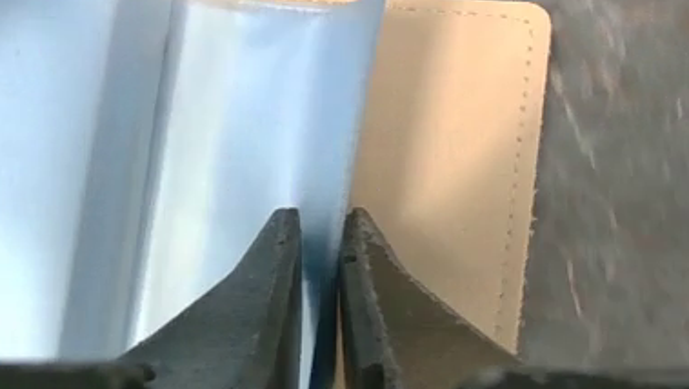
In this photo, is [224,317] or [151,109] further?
[151,109]

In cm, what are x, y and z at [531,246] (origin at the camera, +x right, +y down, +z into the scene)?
(3.7, 1.0, 15.8)

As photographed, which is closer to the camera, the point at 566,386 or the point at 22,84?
the point at 566,386

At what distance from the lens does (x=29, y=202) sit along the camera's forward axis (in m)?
0.144

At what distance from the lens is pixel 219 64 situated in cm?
15.5

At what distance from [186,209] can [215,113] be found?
2.0 centimetres

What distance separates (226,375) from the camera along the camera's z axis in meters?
0.075

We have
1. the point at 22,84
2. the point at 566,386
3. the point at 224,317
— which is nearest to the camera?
the point at 566,386

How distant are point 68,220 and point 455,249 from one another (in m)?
0.075

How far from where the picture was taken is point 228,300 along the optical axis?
0.099 metres

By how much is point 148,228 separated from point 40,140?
0.027 meters

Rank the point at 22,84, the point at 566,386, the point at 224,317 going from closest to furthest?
the point at 566,386
the point at 224,317
the point at 22,84

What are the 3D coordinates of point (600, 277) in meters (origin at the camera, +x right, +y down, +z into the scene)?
(0.050, 0.016, 0.158)

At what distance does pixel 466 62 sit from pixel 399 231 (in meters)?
0.037

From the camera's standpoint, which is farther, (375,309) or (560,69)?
(560,69)

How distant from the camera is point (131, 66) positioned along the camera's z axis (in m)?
0.149

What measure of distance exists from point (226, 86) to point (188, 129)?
1.2cm

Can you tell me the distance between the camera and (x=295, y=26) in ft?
0.504

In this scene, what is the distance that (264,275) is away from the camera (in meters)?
0.108

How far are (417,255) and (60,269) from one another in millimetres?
68

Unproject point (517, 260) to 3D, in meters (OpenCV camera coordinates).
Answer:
(0.034, 0.013, 0.158)

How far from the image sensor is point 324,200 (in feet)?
0.473

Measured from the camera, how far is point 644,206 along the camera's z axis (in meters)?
0.157
